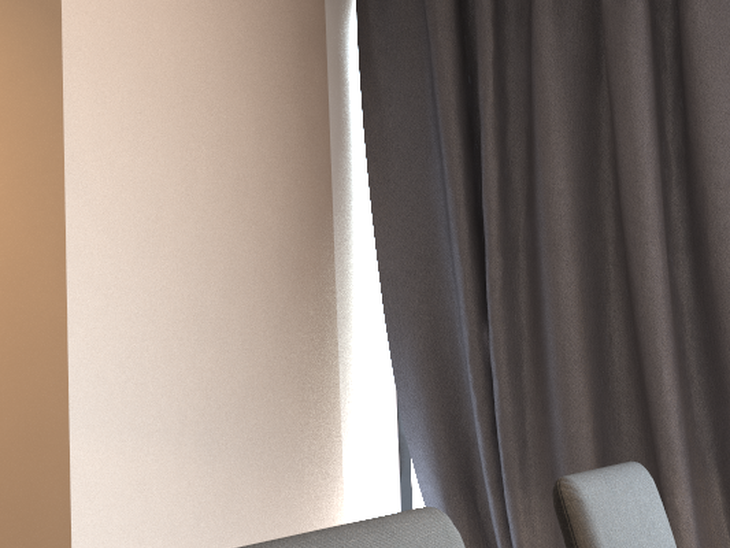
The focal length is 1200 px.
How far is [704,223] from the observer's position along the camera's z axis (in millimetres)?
3478

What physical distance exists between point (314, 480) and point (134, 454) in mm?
911

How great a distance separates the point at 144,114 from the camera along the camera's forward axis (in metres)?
2.72

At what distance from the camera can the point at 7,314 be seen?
2.46 metres

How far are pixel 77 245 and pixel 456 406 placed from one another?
1713mm

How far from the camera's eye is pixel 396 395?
405 centimetres

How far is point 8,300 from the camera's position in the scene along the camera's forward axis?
2.46 m

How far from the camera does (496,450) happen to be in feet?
12.0

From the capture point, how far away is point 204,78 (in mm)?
2992

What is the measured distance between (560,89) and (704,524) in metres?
1.35

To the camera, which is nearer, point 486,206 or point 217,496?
point 217,496

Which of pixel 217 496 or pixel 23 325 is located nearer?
pixel 23 325

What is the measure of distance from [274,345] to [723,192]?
1.37 meters

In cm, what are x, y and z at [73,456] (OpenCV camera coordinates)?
(-57, 36, 237)

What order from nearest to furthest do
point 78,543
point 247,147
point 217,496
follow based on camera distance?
1. point 78,543
2. point 217,496
3. point 247,147

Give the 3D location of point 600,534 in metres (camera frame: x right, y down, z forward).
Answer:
(0.27, 0.29, 1.34)

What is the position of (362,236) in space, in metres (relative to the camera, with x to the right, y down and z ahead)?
(-0.01, -0.12, 3.88)

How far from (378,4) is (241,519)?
6.07ft

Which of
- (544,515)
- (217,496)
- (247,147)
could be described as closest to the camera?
(217,496)

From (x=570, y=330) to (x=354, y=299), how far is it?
2.27 feet

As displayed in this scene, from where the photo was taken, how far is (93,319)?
2473mm

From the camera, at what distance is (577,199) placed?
142 inches

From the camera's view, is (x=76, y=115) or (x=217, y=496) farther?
(x=217, y=496)
